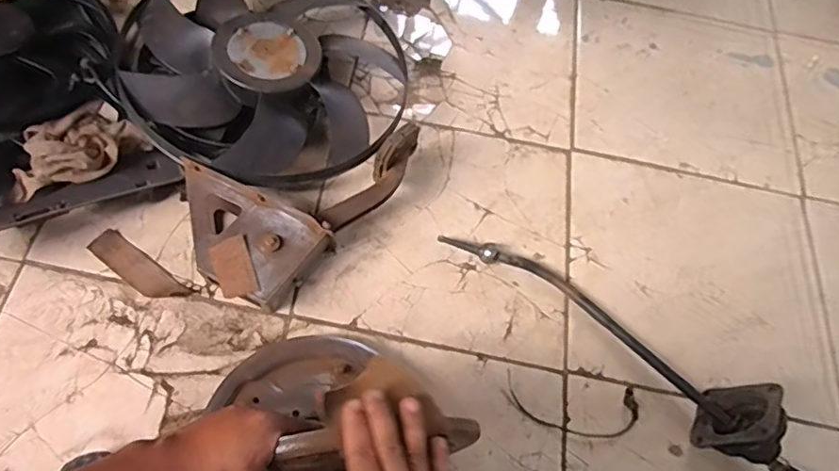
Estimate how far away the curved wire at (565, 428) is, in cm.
83.0
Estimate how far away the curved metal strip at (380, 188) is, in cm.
87.1
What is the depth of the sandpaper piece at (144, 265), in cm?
86.8
